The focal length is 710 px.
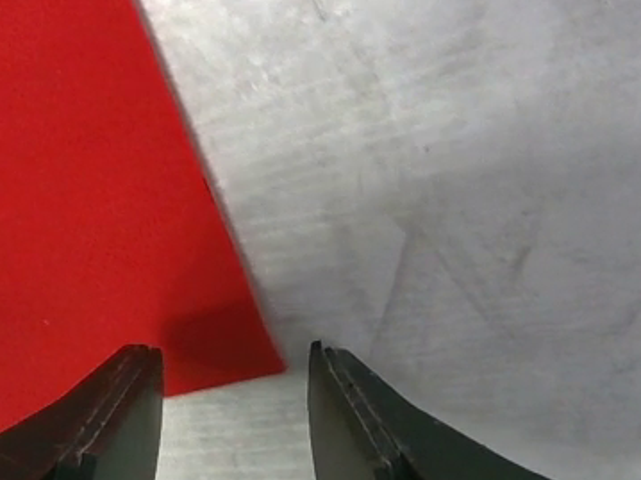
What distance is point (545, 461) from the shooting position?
149 mm

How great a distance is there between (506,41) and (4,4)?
3.73 inches

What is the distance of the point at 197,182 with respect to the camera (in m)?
0.140

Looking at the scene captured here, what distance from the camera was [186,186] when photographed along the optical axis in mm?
141

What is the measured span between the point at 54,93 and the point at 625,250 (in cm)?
11.3

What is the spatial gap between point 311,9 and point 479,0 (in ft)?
0.092

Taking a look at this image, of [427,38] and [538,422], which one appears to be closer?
[427,38]

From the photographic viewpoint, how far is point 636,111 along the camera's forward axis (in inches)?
4.85

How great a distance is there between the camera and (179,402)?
16.1cm

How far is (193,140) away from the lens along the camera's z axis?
0.453 feet

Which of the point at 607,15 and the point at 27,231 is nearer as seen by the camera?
the point at 607,15

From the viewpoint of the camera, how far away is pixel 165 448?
167 mm

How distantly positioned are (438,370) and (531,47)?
0.211ft

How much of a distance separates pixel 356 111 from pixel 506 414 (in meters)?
0.069

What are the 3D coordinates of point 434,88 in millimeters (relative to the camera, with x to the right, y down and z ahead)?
(20, -26, 127)

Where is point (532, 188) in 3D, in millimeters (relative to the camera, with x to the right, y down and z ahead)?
(37, -9, 130)

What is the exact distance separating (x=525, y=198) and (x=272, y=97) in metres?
0.050

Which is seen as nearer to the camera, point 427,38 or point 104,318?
point 427,38

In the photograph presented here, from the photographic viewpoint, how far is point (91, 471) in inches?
3.21

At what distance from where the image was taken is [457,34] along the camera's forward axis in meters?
0.123

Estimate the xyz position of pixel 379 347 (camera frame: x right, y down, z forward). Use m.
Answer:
(0.012, 0.022, 0.147)
